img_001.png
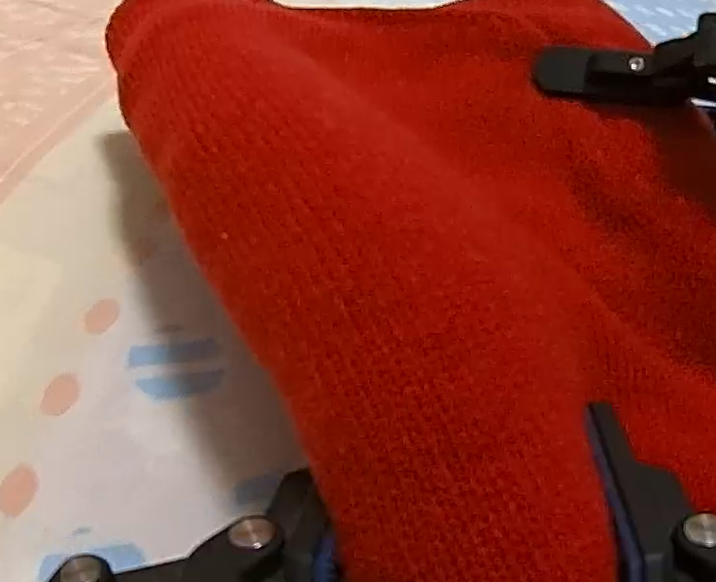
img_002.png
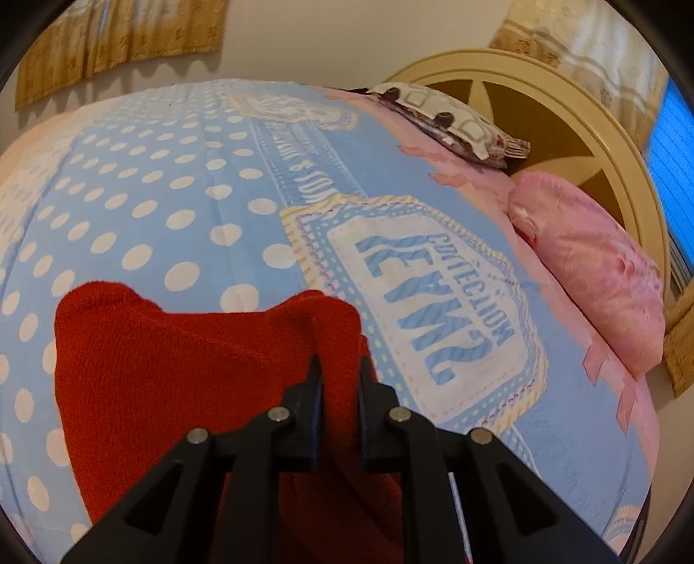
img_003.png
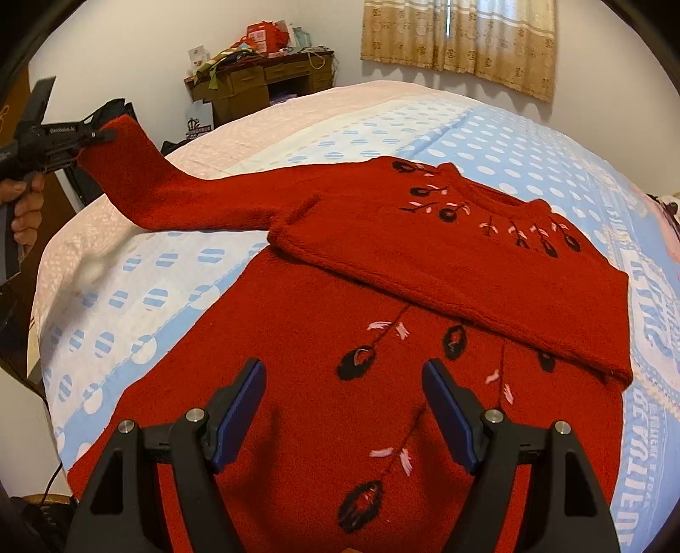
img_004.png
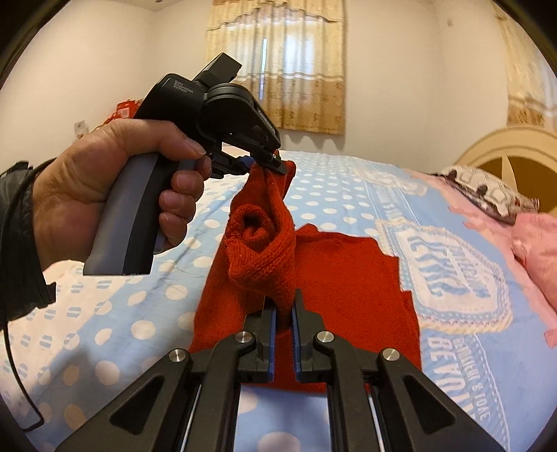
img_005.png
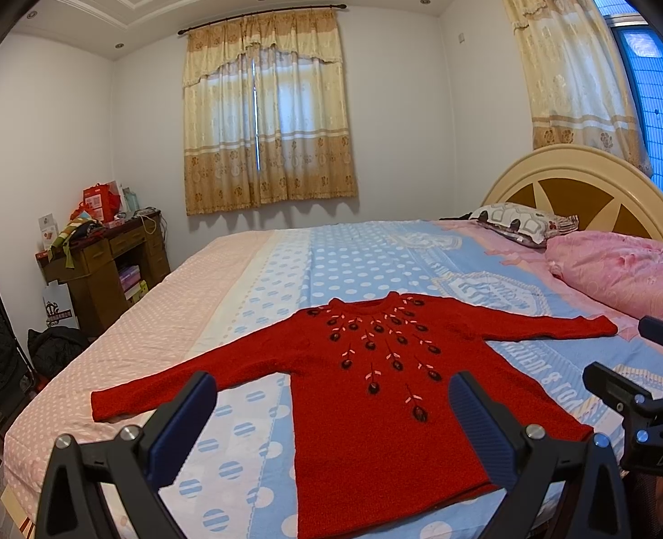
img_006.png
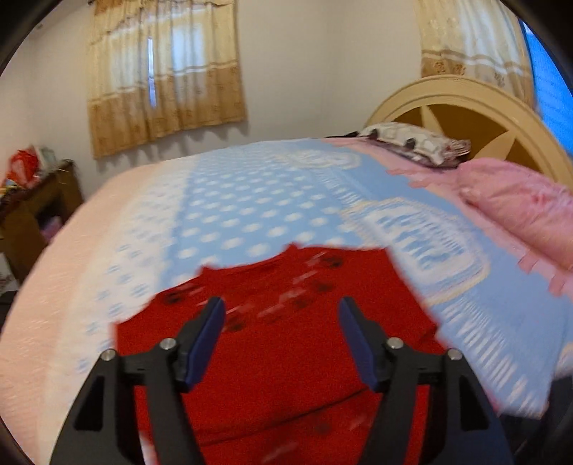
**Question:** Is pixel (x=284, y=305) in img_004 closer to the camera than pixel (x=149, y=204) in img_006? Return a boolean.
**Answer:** true

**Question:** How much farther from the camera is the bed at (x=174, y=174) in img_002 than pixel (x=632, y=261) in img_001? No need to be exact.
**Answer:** 12 cm

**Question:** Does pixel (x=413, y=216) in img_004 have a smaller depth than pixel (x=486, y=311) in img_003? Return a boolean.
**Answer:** false

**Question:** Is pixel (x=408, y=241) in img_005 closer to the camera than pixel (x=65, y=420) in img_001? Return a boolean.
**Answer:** false

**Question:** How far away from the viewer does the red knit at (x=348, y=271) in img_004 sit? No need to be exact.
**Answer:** around 27 cm

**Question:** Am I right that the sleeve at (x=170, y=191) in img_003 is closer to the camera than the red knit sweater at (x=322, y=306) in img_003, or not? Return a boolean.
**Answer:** false

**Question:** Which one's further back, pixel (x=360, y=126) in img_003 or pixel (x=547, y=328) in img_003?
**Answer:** pixel (x=360, y=126) in img_003

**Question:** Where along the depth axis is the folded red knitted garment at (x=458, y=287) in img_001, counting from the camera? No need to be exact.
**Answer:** around 9 cm

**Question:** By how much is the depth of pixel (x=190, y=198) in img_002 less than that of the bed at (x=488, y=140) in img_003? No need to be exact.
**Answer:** 20 cm

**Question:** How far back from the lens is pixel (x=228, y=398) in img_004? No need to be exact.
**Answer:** around 5 cm

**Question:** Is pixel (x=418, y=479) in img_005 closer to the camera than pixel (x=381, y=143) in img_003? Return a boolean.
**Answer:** true

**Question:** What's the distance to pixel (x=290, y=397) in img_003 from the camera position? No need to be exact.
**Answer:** around 14 cm

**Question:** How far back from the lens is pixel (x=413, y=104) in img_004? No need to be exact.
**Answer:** around 143 cm

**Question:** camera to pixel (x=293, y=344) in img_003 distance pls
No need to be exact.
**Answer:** around 17 cm

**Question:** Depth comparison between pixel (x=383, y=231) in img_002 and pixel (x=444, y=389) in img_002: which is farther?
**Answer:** pixel (x=383, y=231) in img_002

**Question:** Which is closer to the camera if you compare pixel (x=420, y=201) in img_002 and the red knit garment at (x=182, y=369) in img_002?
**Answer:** the red knit garment at (x=182, y=369) in img_002

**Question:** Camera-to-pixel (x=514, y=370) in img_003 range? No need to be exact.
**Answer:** around 15 cm

